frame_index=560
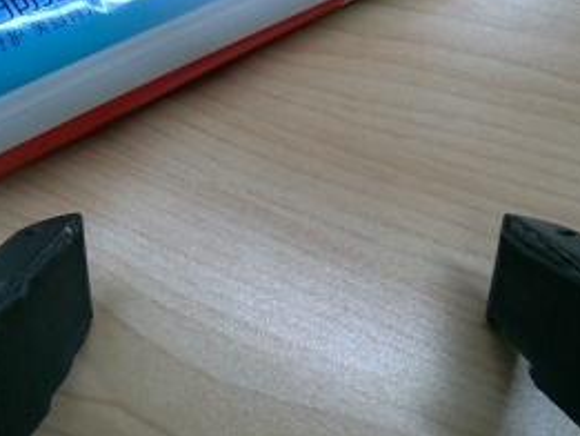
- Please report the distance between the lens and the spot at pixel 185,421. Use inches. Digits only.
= 3.7
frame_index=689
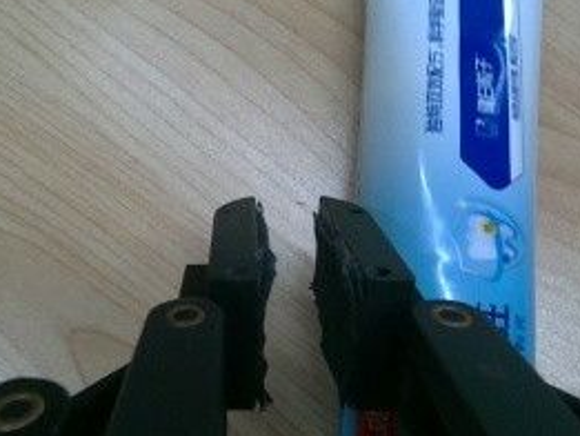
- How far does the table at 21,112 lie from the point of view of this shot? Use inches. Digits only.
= 5.5
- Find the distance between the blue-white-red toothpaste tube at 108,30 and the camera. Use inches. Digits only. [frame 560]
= 3.9
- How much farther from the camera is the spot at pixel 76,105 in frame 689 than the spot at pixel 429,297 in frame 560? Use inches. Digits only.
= 1.3
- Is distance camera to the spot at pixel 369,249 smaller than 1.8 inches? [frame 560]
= no
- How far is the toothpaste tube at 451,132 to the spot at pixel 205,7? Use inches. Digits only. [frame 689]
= 3.4
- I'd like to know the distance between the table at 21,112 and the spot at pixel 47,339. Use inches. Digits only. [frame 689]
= 2.7
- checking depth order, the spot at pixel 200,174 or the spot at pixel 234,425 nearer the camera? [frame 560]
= spot at pixel 234,425
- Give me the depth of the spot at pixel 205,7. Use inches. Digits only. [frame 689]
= 5.9
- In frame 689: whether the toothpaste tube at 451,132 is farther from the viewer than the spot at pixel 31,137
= no
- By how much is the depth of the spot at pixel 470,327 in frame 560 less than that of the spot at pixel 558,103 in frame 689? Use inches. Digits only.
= 1.5
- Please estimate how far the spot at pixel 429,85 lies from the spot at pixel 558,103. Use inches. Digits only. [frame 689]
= 2.0
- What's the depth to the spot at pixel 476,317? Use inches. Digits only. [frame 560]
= 4.2
